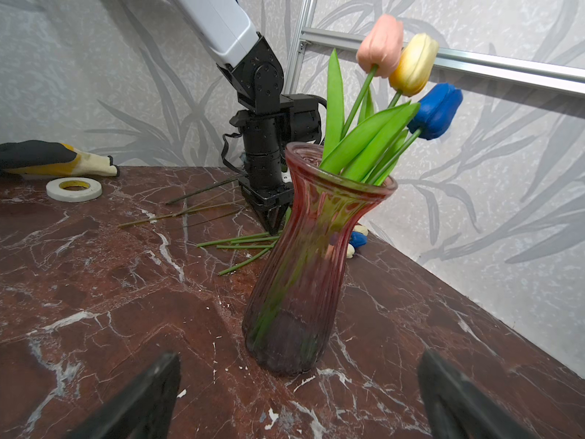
Say the depth of the spot at (193, 59). Measure in millimetres.
641 mm
What is the depth value of the spot at (514, 335)? Measure in millimetres.
446 mm
farther from camera: the spot at (440, 284) or the spot at (147, 260)?
the spot at (440, 284)
What is the distance between the spot at (514, 335) and the spot at (175, 314), measured point to point? Measure in millimetres.
578 mm
